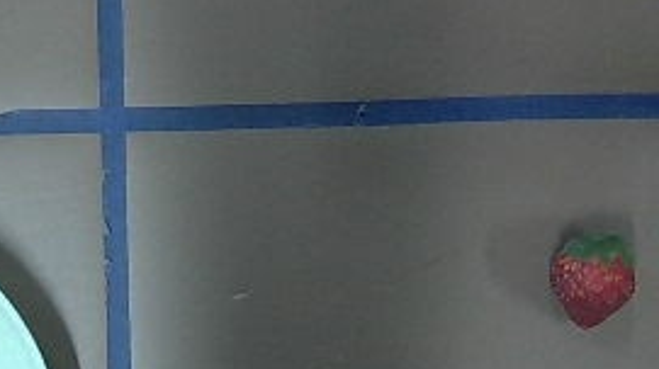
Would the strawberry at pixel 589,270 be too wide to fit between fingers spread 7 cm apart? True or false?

false

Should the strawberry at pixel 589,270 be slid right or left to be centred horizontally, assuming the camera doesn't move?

left

